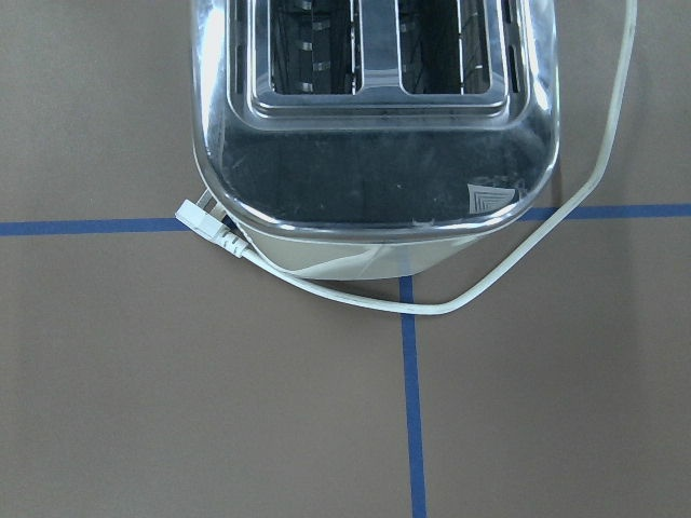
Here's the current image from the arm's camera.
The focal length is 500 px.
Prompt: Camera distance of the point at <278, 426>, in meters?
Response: The depth is 0.356 m.

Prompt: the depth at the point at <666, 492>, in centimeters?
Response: I'd estimate 36.4 cm.

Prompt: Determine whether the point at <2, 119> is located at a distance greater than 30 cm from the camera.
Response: Yes.

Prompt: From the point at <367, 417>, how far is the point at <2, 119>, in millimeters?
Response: I'd say 354 mm.

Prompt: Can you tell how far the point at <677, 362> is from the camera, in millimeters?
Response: 378 mm from the camera.

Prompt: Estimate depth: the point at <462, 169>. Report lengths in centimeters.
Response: The point at <462, 169> sits about 19.7 cm away.

